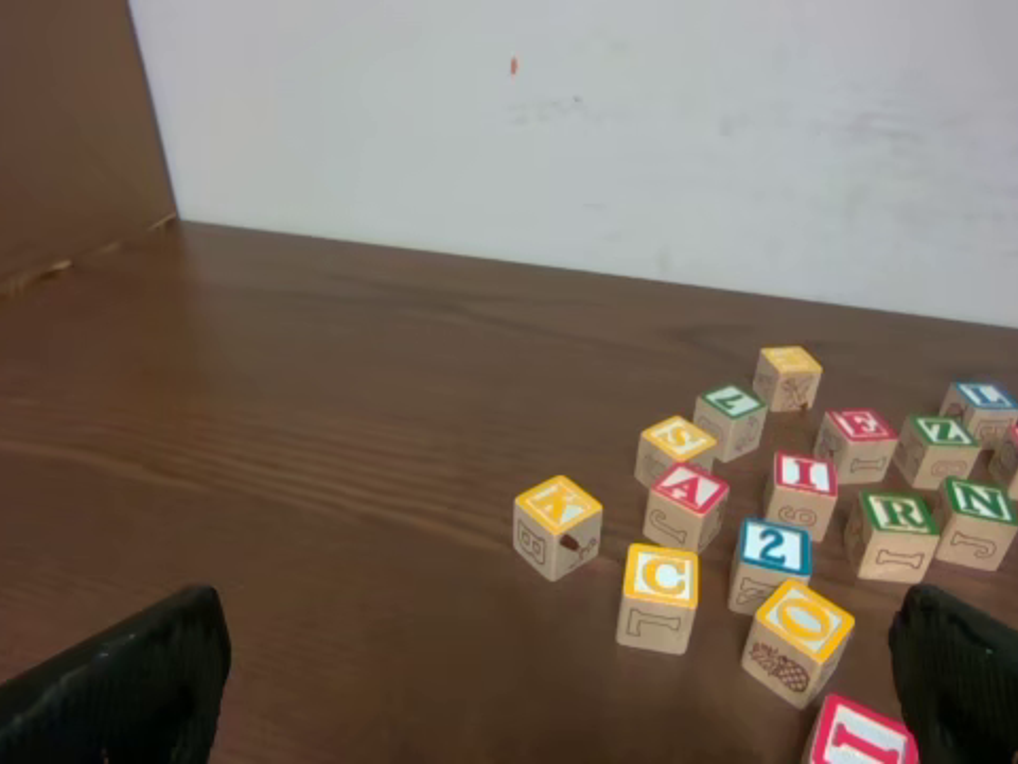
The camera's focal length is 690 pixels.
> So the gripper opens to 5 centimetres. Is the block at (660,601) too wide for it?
no
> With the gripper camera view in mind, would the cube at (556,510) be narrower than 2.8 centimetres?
no
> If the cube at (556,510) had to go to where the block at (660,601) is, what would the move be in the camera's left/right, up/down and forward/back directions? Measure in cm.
4.0 centimetres right, 2.8 centimetres down, 4.1 centimetres back
